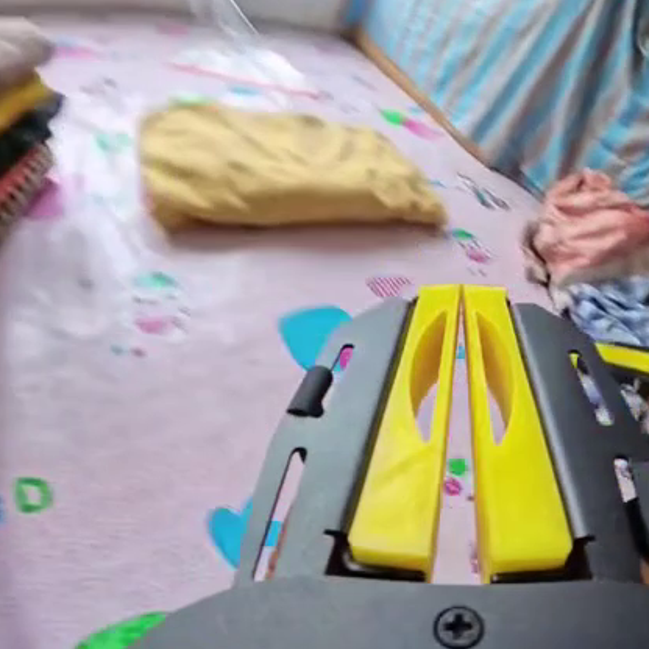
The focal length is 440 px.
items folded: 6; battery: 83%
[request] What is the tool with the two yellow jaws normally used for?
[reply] It is used for gripping and picking up objects.
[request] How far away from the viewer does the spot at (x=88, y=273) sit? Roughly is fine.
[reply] The camera depth at the spot at (x=88, y=273) is 60 centimetres.
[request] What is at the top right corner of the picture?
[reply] It is a blue and grey striped cloth hanging like a curtain.
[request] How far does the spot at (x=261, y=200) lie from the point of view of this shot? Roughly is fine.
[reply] Along the camera's viewing axis, the spot at (x=261, y=200) is 70 centimetres out.
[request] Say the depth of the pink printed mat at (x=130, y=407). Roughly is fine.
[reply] Along the camera's viewing axis, the pink printed mat at (x=130, y=407) is 49 centimetres out.
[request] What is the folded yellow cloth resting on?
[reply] It is resting on a pink sheet printed with colourful shapes.
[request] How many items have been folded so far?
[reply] 6 items
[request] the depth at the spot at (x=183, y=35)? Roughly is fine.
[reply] Looking through the camera, the spot at (x=183, y=35) is about 140 centimetres away.
